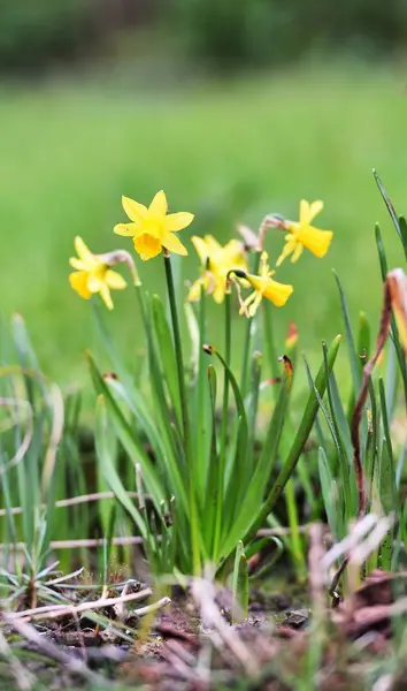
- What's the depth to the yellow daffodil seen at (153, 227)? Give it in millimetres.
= 766
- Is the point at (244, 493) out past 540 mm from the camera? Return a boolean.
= true
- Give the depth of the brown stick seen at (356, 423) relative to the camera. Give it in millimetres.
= 680
